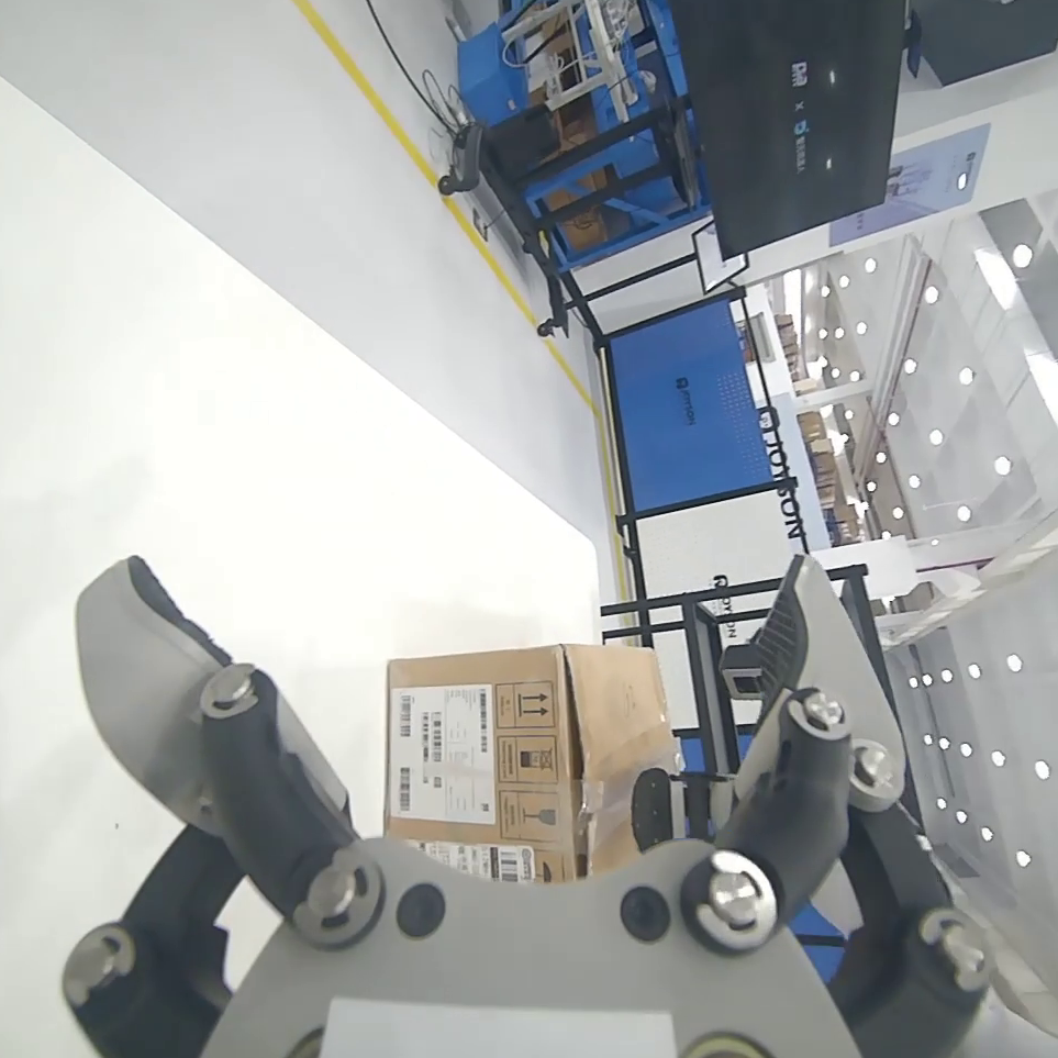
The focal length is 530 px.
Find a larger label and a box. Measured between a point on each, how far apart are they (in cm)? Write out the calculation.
Larger label: pixel (442, 730), depth ≈ 40.5 cm
Box: pixel (515, 758), depth ≈ 37.7 cm
Offset across the image ≈ 5.9 cm
Depth offset = 40.5 − 37.7 = 2.8 cm
Total distance = √(offset across the image² + depth offset²) = √(5.9² + 2.8²) = 6.5 cm
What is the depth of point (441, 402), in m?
1.901
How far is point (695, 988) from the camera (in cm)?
5.1
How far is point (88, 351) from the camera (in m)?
0.273
